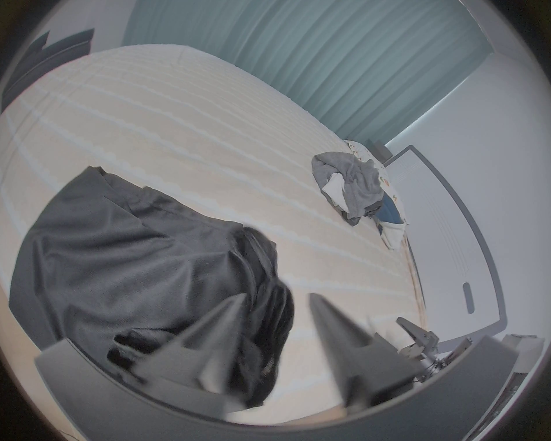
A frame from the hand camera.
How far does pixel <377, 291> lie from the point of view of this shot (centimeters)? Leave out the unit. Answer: 33.7
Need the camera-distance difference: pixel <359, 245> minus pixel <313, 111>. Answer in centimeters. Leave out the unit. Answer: -82.8
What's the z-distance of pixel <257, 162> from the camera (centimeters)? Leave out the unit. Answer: 30.2
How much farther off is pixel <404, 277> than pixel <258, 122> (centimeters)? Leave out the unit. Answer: 11.7
